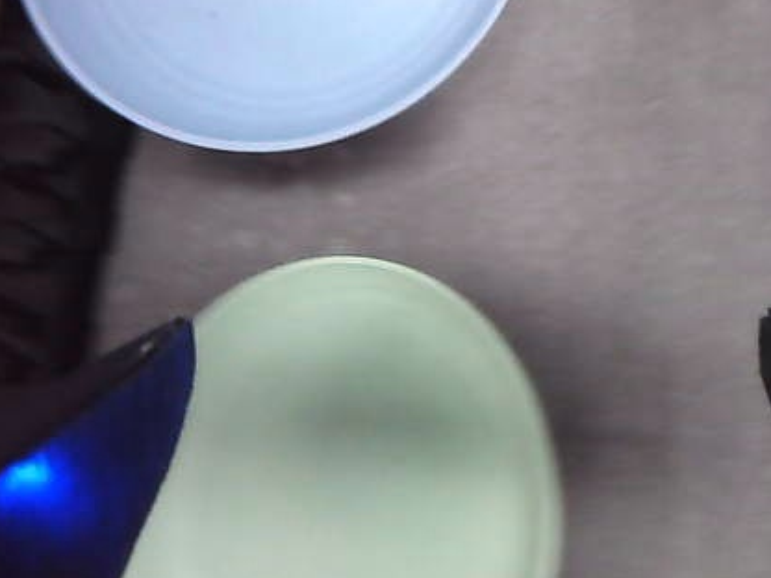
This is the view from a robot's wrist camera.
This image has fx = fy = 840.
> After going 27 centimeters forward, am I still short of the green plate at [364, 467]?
no
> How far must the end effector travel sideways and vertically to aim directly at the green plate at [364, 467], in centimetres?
5.0 centimeters left; 17.6 centimeters down
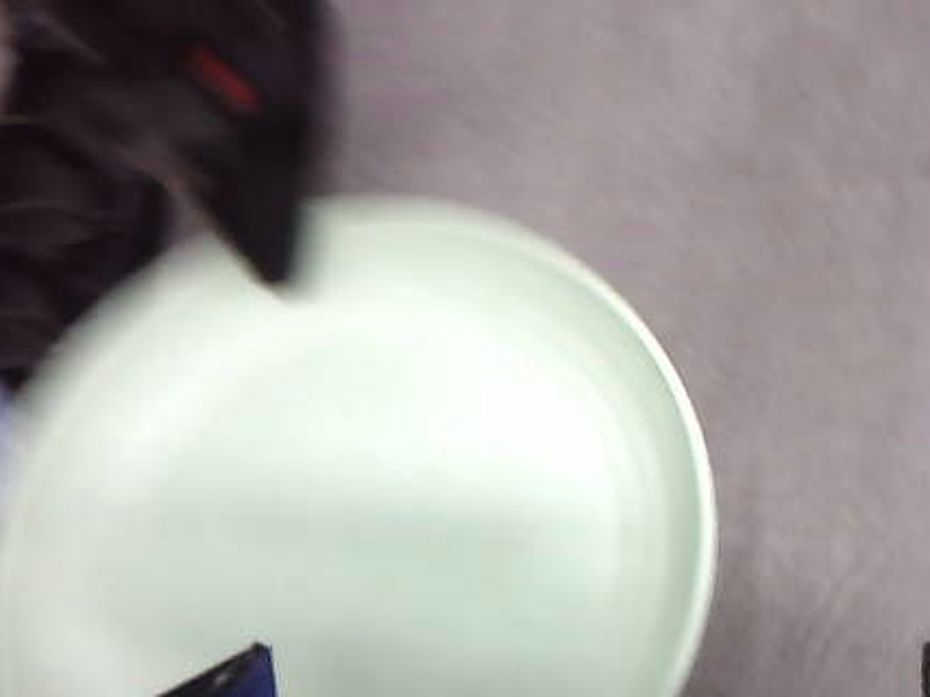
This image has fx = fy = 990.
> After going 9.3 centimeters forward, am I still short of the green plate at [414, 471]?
yes
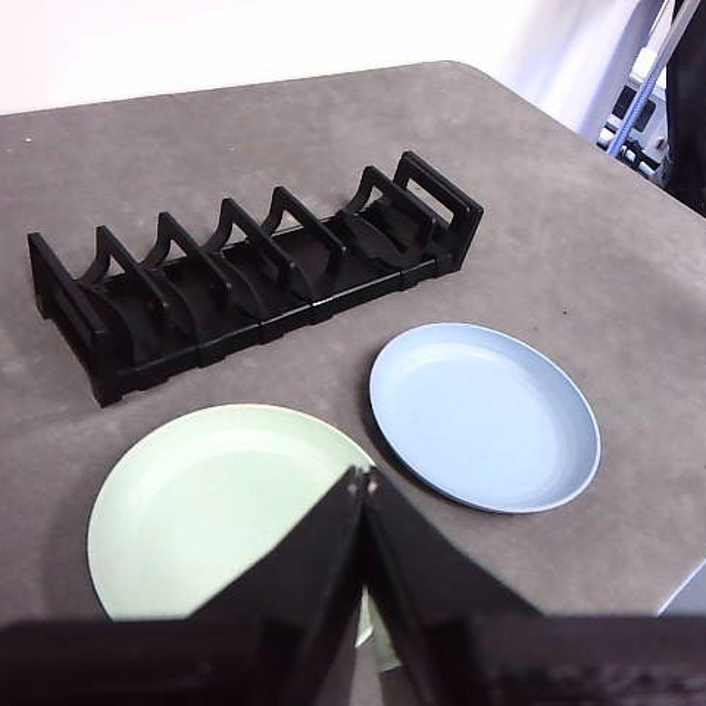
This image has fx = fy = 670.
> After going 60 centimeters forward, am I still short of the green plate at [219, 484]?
no
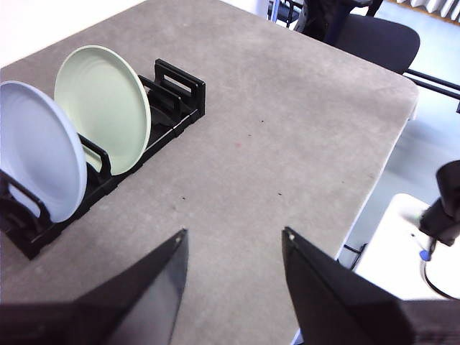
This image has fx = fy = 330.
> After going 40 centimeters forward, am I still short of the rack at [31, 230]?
no
